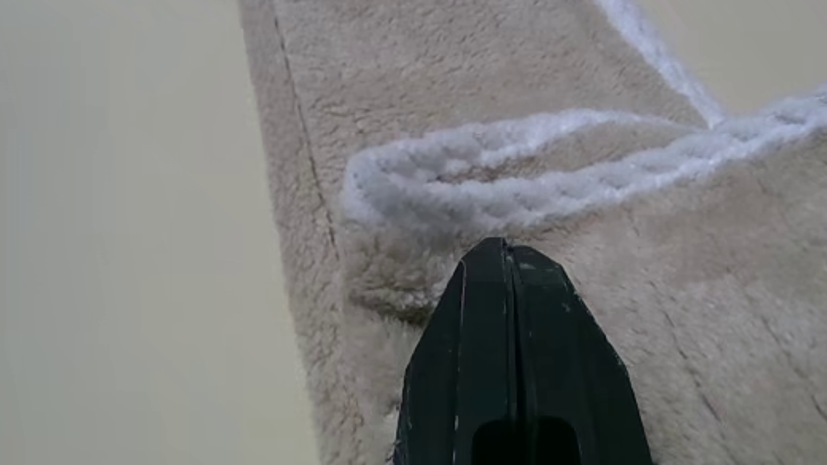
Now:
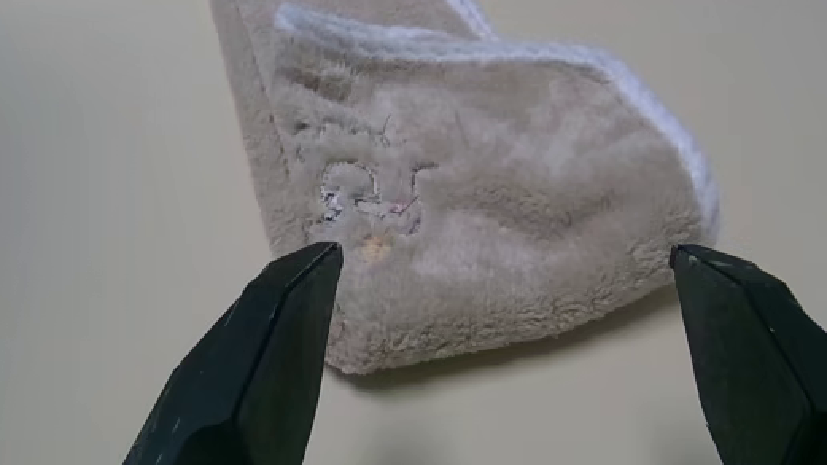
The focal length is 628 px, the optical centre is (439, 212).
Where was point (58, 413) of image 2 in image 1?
out of view
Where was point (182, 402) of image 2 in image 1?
on the gripper
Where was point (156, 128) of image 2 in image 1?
[88, 100]
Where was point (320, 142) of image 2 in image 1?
moved
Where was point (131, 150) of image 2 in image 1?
[53, 132]
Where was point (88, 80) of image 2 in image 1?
[3, 48]
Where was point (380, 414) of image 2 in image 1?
out of view
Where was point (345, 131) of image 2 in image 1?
moved
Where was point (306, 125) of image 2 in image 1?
moved
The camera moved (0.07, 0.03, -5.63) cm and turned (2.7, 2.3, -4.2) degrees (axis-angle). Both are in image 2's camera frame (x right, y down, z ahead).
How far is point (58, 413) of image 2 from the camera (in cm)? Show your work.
Same point in image 1: out of view, so can't triangulate
Depth by eye ≈ 15.2 cm
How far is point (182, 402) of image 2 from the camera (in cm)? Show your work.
Same point in image 1: it moves with the camera, so can't triangulate
Depth by eye ≈ 7.7 cm
